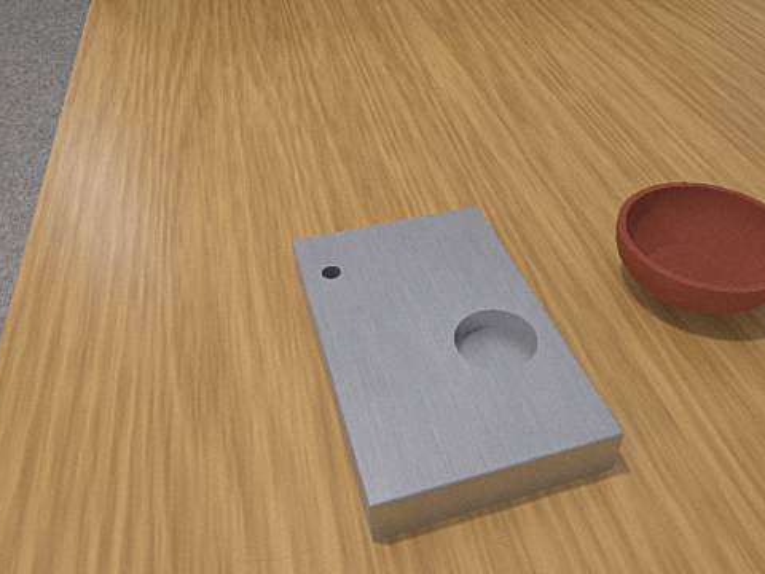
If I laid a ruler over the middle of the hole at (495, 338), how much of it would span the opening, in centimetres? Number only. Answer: 3.5
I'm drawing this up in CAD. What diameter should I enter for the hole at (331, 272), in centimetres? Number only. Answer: 0.9
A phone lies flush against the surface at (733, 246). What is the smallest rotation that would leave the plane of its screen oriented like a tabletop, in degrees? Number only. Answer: 41
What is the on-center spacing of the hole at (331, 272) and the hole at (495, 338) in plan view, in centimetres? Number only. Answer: 8.3
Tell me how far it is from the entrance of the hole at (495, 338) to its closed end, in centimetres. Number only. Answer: 1.0
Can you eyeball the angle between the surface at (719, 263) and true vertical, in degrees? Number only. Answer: 89
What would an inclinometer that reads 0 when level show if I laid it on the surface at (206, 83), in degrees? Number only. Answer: 0
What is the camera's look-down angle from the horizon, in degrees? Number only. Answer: 42
